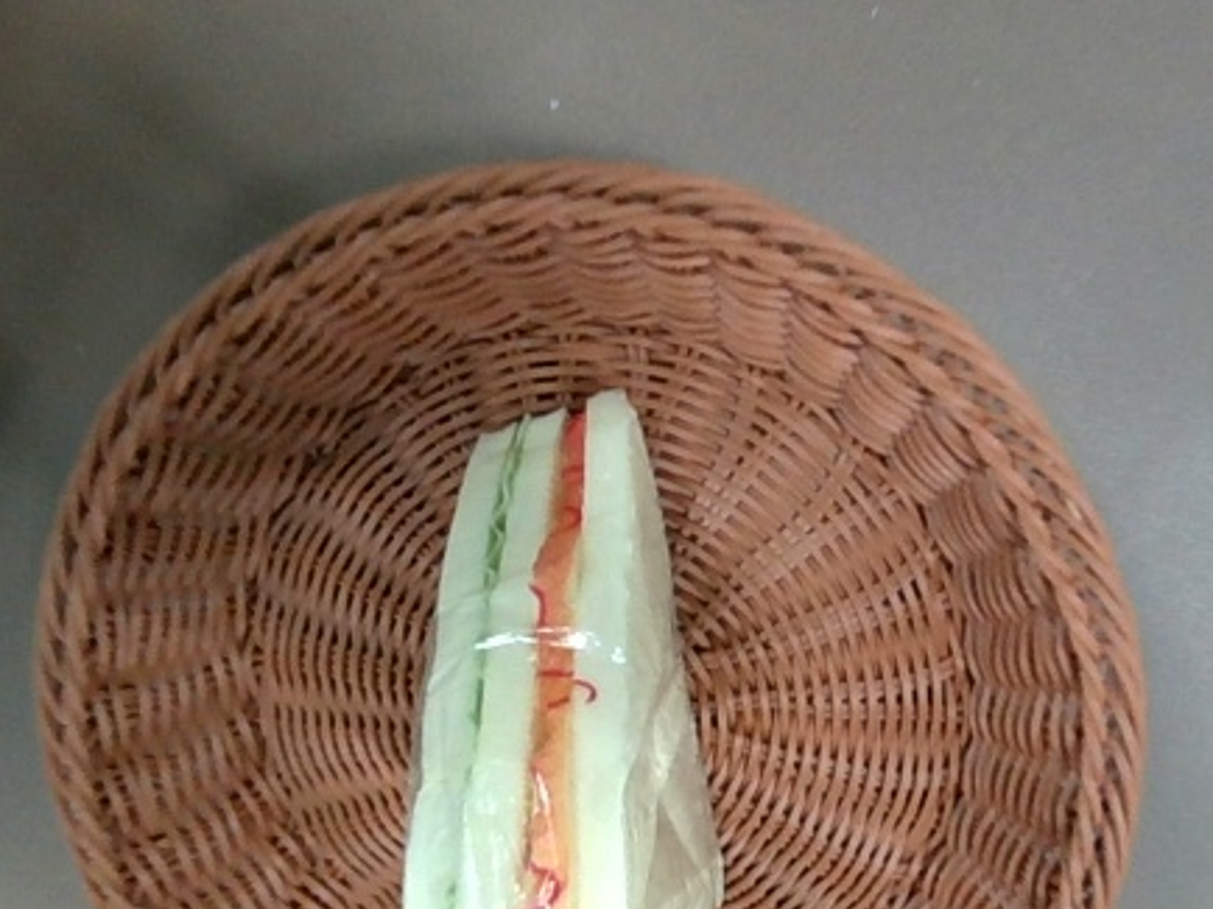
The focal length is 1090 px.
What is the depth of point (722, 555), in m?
0.307
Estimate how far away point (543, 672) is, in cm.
23.9
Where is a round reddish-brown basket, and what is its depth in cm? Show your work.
Location: (909, 627)
Opposite edges: (40, 693), (1141, 693)
Apparent size = 1141 − 40 = 1101 px
True size ≈ 28.7 cm
Distance from the camera = focal length × true size ÷ apparent size = 1090 × 28.7 ÷ 1101 = 28.4 cm
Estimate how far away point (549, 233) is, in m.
0.263
